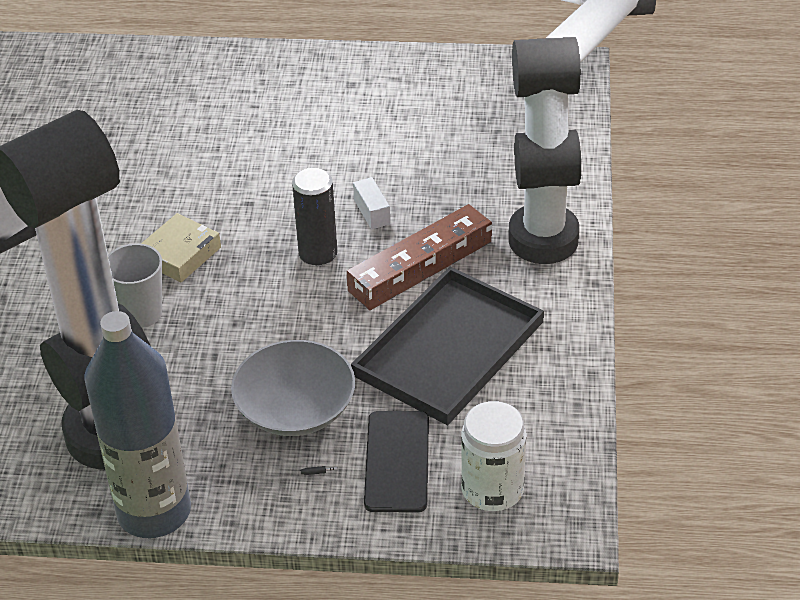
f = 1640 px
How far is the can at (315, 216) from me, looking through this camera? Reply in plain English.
2.15 metres from the camera.

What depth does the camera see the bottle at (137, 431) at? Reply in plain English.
The bottle at (137, 431) sits about 1.77 metres away.

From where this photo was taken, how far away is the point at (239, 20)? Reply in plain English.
About 4.08 metres.

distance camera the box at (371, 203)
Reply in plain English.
2.26 metres.

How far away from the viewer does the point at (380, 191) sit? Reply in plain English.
Around 2.28 metres.

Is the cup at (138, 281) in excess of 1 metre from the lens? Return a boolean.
True

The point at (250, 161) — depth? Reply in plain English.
Maybe 2.38 metres.

